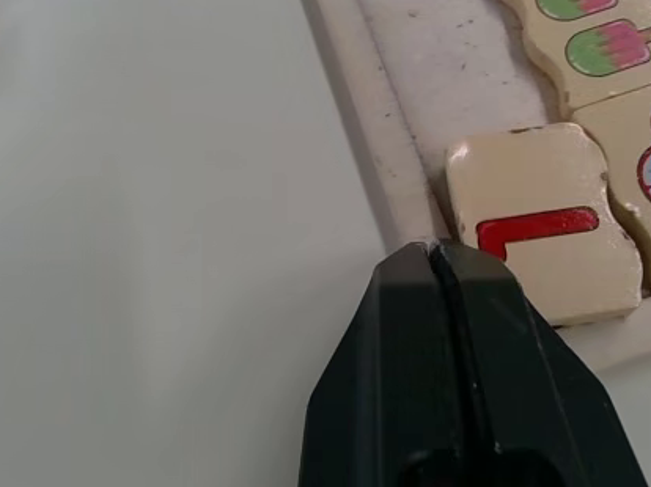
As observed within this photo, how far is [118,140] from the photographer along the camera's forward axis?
0.422 feet

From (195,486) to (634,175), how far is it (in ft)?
0.293

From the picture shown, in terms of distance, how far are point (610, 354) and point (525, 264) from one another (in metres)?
0.019

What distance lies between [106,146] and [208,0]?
0.133ft

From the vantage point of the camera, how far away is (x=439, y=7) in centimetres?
12.6

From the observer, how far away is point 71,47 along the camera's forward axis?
0.456 feet

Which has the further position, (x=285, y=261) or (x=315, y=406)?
(x=285, y=261)

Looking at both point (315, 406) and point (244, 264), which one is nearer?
point (315, 406)

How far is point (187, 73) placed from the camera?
0.132 m

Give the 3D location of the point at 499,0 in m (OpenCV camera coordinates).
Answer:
(0.036, -0.050, 0.123)

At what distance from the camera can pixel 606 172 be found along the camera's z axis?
4.05 inches

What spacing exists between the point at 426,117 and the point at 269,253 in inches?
1.56

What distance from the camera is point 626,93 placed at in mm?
108

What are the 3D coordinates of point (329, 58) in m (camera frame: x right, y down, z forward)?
(0.001, -0.038, 0.126)

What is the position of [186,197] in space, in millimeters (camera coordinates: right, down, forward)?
(-27, -9, 122)

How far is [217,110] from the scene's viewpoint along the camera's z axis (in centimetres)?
12.7

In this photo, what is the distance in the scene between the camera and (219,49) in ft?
0.435

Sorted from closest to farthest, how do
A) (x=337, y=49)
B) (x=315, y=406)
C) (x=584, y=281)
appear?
(x=315, y=406)
(x=584, y=281)
(x=337, y=49)

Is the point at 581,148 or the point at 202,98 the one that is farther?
the point at 202,98

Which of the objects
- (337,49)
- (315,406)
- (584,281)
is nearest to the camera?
(315,406)

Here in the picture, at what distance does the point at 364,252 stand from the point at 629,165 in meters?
0.049

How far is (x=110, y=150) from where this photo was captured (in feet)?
0.421

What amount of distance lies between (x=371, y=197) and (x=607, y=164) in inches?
1.66
